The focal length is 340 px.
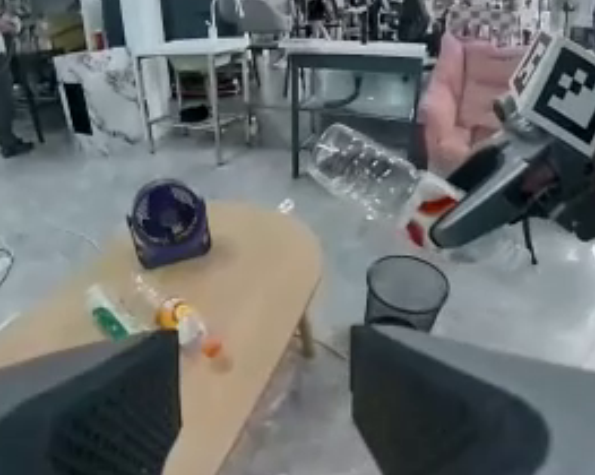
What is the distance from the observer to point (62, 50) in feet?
8.358

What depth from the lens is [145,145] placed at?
2541 mm

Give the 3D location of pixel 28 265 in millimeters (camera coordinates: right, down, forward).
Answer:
(-1234, 183, 1333)

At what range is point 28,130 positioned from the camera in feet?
9.627

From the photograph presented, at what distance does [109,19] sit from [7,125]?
133.0cm

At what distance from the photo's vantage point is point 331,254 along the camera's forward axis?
150.0 cm

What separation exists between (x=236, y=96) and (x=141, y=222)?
223.3 centimetres

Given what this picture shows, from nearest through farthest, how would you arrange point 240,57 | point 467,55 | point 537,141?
point 537,141, point 467,55, point 240,57

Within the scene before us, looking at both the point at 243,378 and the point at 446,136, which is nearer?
the point at 243,378

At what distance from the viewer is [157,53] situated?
1.914 m

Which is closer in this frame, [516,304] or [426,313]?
[426,313]

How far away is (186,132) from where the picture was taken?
2.780 m

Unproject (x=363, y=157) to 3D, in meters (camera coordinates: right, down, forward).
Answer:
(0.060, -0.071, 0.303)

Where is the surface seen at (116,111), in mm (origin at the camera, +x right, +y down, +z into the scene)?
(-1429, -956, 2337)

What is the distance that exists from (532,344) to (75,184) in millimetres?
2551

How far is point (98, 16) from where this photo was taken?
2513 millimetres

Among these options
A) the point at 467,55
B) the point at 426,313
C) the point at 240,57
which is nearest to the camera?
the point at 426,313

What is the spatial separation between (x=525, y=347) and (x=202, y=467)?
43.91 inches

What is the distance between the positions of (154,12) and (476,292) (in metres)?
2.835

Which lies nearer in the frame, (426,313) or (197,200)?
(197,200)

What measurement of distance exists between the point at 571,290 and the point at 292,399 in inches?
47.06

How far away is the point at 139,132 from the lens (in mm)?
2579

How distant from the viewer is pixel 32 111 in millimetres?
2526
